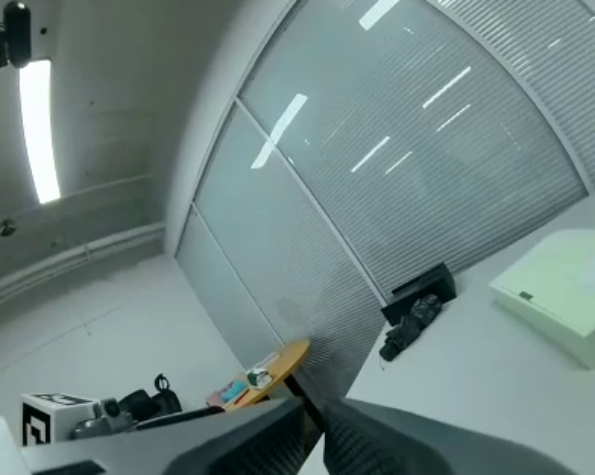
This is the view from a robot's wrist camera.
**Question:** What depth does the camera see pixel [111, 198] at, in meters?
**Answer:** 2.496

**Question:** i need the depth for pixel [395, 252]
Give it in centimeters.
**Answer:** 104.4

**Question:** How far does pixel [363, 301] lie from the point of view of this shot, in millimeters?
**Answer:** 1199

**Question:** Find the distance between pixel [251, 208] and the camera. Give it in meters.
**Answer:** 1.598

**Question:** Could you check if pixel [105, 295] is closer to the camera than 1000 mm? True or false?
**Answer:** false

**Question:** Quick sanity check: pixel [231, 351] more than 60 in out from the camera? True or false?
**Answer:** true

